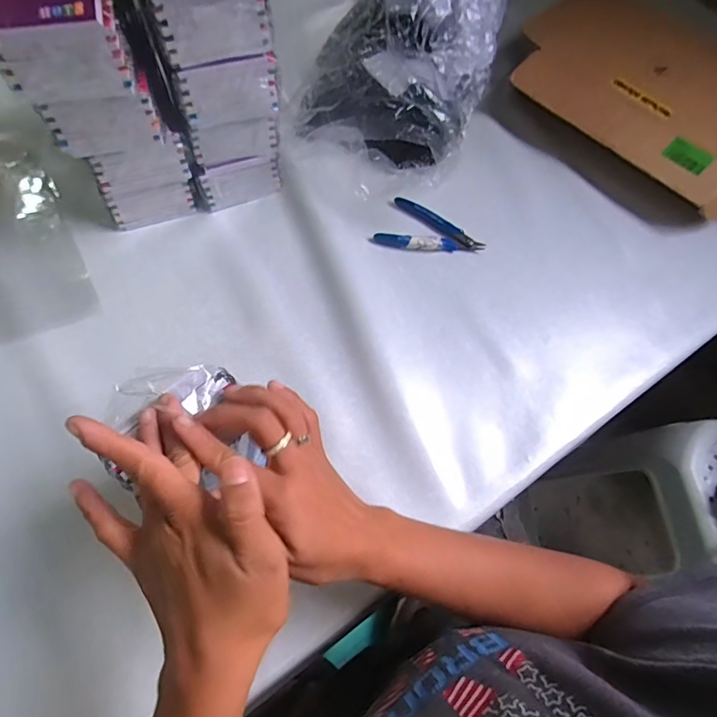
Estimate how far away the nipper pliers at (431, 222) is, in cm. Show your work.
Edges: (396, 208), (483, 243)
Actual size across the view ≈ 11.0 cm
Apparent size = √((483 − 396)² + (243 − 208)²) = 94 px
Focal length ≈ 450 px
Depth = focal length × actual size ÷ apparent size = 450 × 11.0 ÷ 94 = 52.7 cm
